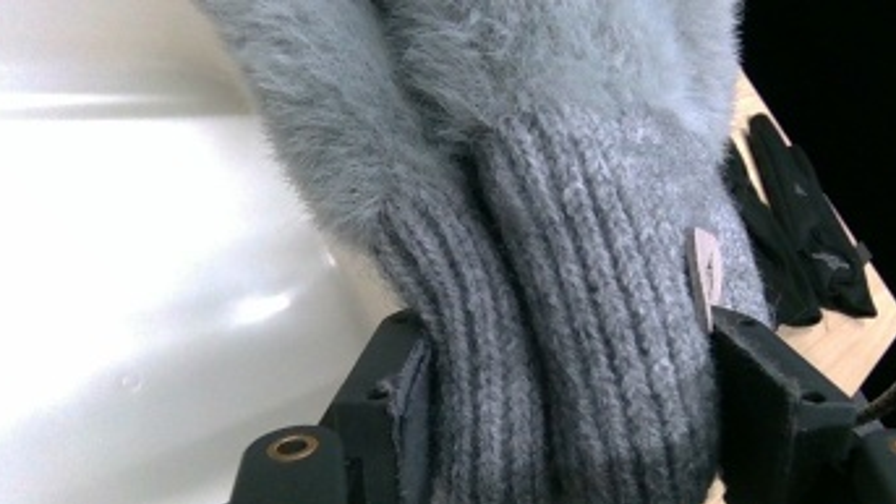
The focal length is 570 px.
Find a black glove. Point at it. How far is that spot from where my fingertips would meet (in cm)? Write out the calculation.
Where the fingertips would meet: at (569, 345), depth: about 11.2 cm
Black glove: at (829, 257), depth: about 50.0 cm
Forward = object depth - fingertip depth = 50.0 - 11.2 = 38.8 cm
Right of the fingertips: about 26.9 cm
Down from the fingertips: about -5.5 cm
Straight-line distance = sqrt(forward^2 + right^2 + down^2) = sqrt(38.8^2 + 26.9^2 + (-5.5)^2) = 47.5 cm
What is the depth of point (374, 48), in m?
0.084
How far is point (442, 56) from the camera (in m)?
0.082
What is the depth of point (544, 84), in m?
0.081
